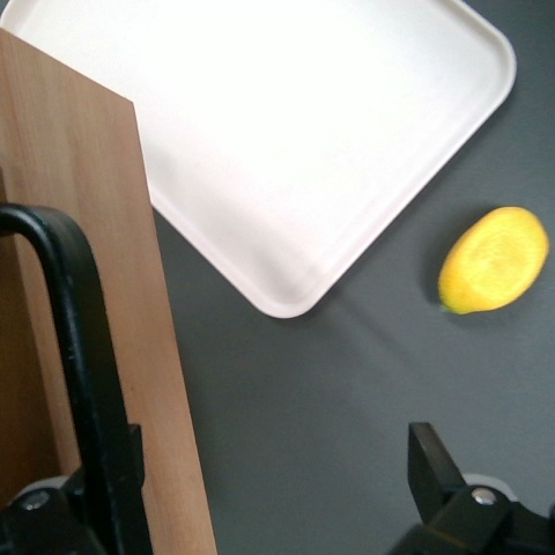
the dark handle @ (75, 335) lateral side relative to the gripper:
left
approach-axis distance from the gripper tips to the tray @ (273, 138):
22.8 centimeters
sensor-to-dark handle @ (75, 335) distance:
10.7 centimeters
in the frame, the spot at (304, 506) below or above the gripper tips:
below
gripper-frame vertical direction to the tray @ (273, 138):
up
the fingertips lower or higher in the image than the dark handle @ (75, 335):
lower
